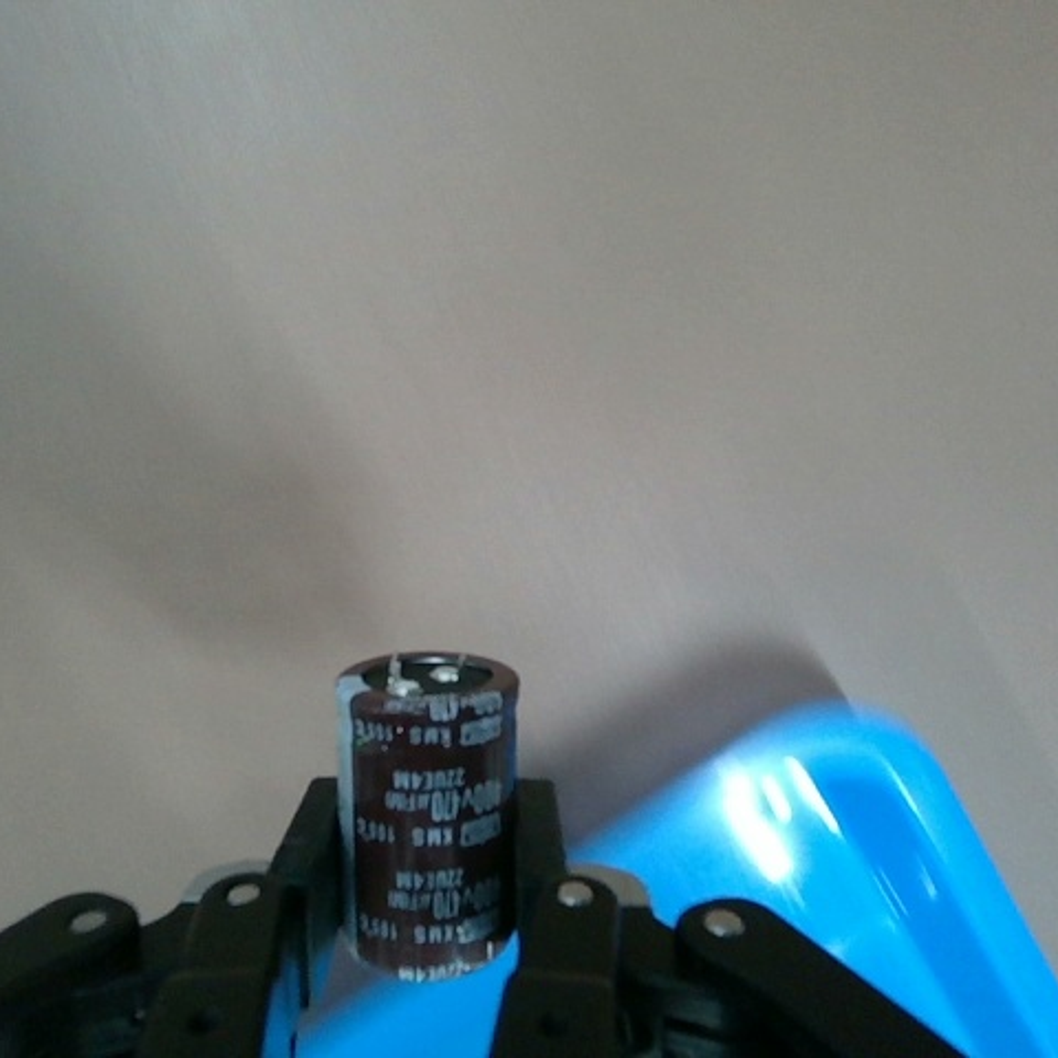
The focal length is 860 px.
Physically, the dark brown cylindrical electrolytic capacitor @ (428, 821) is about 5.1 cm in length.
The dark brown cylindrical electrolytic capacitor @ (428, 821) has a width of 2.8 cm.
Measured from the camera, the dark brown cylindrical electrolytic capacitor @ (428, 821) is 12.9 cm away.
